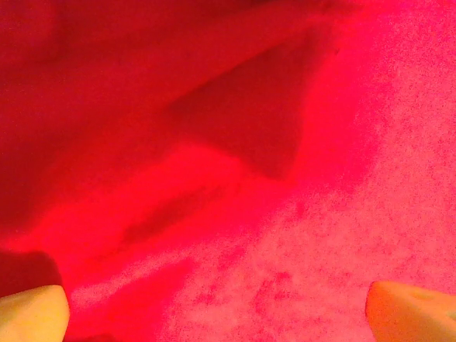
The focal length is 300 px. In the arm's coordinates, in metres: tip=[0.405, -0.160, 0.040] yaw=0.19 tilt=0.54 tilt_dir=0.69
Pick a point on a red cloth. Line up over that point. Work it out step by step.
Red cloth: at (215, 217)
Spot straight below the gripper: (189, 269)
Offset right in the picture ≈ 0.011 m
Offset up in the picture ≈ 0.018 m
Picture right, in the arm's axes = (cos(yaw), sin(yaw)) = (cos(0.19), sin(0.19)) = (0.982, 0.189)
Picture up, in the arm's axes = (-sin(yaw), cos(yaw)) = (-0.189, 0.982)
Move = offset right × picture right + offset up × picture up = 0.011 × (0.982, 0.189) + 0.018 × (-0.189, 0.982) = (0.007, 0.020) m
Target = tip + move = (0.405, -0.160) + (0.007, 0.020) = (0.412, -0.140) m
Distance to move = √(0.007² + 0.020²) = 0.021 m
Lined up before moving (within 0.02 m)? 0.021 ≥ 0.02, so no
